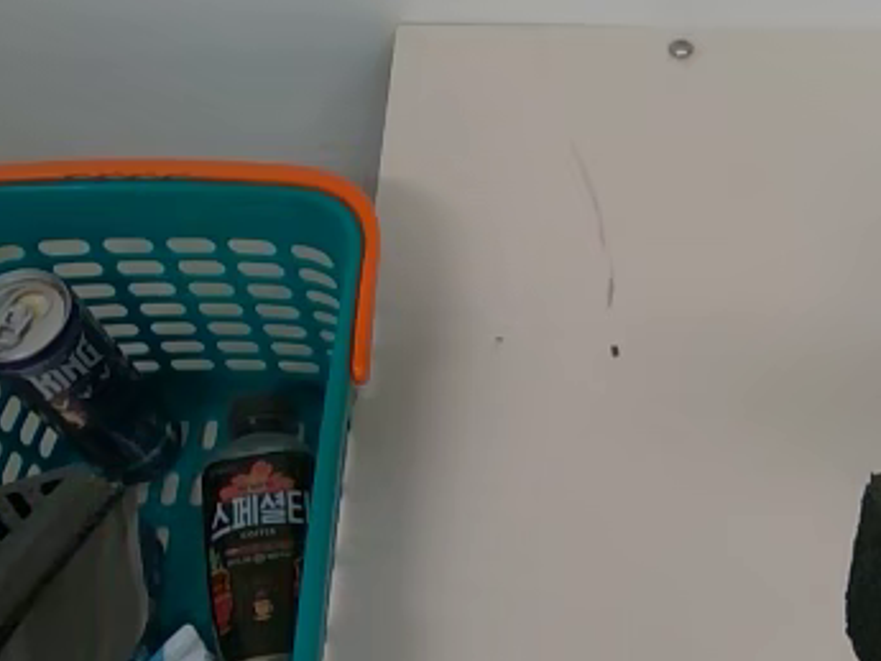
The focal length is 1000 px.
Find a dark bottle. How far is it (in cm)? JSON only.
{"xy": [261, 478], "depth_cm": 54.1}
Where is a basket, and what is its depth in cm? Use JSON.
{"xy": [225, 269], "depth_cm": 54.4}
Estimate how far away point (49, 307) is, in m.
0.493
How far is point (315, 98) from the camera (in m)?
0.644
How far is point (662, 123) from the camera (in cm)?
56.1
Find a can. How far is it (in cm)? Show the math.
Location: (29, 330)
Endpoints: (41, 410), (112, 339)
Size in pixels = sqrt((112 - 41)**2 + (410 - 339)**2) = 100 px
Physical size ~ 5.0 cm
Distance = focal length * physical size / size in pixels = 1000 * 5.0 / 100 = 50.0 cm
